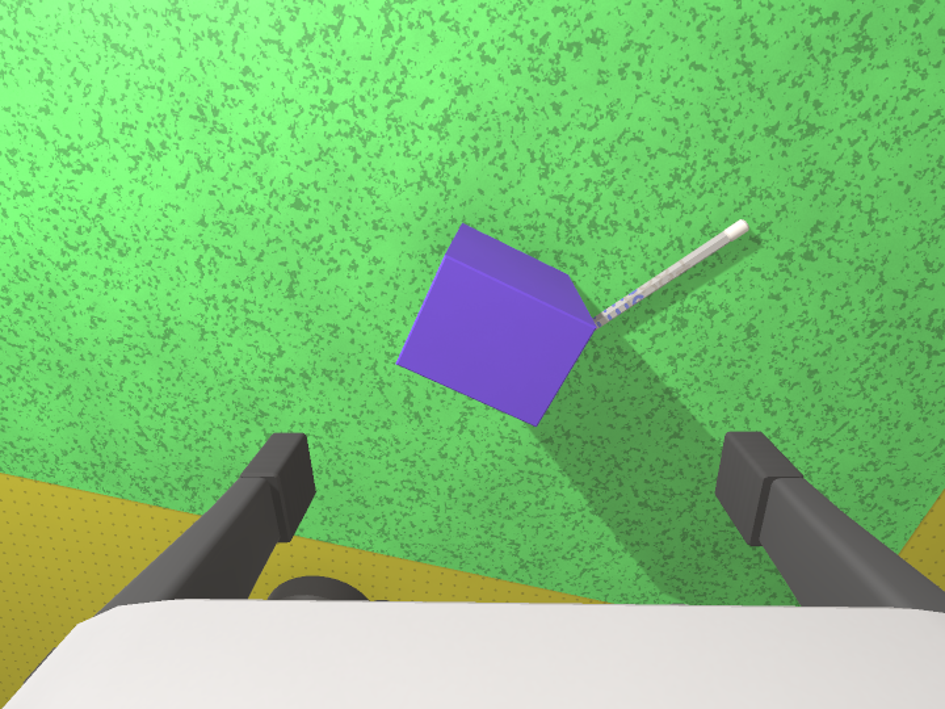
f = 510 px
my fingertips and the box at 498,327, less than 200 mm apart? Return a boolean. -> True
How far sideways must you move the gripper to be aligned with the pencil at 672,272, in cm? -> Right: 9.2 cm
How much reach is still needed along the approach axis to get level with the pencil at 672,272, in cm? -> Around 17.3 cm
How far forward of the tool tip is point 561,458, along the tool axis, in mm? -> Around 181 mm
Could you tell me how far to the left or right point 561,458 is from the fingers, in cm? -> Right: 4.1 cm
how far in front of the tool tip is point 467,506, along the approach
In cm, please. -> Around 18.2 cm
